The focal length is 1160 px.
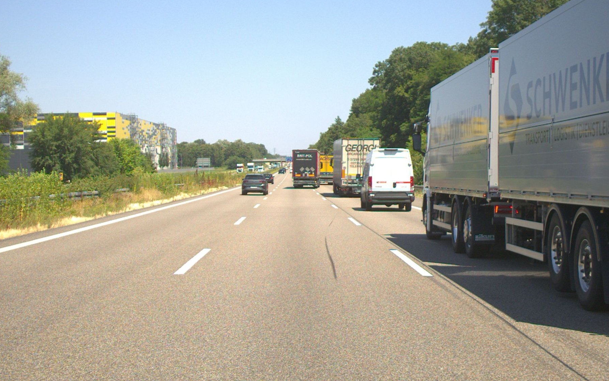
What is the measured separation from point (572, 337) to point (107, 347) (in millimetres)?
4320

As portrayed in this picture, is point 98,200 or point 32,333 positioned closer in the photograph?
point 32,333

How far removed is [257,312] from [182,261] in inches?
275

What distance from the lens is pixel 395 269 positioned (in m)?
18.5

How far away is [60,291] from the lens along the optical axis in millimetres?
14968

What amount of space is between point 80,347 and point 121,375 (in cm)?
150

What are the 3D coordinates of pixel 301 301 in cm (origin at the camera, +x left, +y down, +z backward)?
(3, 132, -1394)

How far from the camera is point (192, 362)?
945cm

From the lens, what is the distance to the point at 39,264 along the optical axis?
19119 millimetres

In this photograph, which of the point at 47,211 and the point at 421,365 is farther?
the point at 47,211

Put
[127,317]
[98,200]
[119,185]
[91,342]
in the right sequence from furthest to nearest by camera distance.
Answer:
1. [119,185]
2. [98,200]
3. [127,317]
4. [91,342]

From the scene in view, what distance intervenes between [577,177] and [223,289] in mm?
4865

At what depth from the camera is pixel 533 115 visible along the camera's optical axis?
1614 centimetres

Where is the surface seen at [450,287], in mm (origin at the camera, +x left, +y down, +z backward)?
(-2002, 1316, -15926)

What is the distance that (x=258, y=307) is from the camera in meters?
13.3

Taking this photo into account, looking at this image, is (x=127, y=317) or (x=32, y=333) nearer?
(x=32, y=333)

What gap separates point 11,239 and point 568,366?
1831 cm

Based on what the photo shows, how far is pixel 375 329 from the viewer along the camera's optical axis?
11.5 metres

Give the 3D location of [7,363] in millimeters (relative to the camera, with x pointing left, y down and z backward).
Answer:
(2384, 1374, -9304)

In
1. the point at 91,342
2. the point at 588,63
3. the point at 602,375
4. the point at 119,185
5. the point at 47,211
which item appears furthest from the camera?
the point at 119,185

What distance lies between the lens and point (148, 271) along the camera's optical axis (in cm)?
1793

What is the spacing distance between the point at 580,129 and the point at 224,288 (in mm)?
5150

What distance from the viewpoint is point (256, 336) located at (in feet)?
36.1
